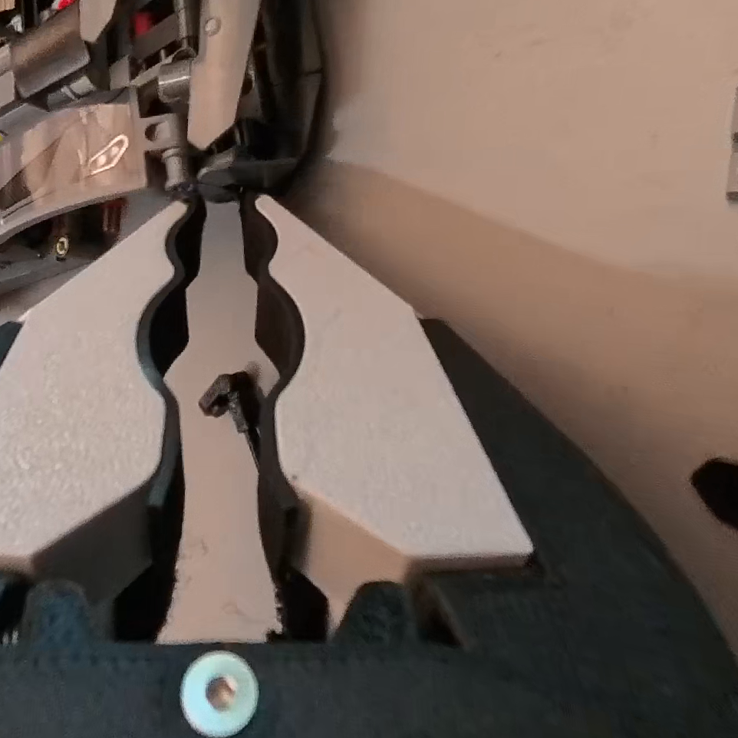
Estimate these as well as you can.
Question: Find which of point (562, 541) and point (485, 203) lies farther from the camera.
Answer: Point (485, 203).

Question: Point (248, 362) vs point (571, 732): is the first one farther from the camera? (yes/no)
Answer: Yes.

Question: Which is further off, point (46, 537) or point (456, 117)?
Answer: Point (456, 117).

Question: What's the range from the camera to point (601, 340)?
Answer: 0.117 m.

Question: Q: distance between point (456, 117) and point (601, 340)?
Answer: 0.050 m.

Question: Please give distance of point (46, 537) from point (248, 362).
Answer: 0.095 m.

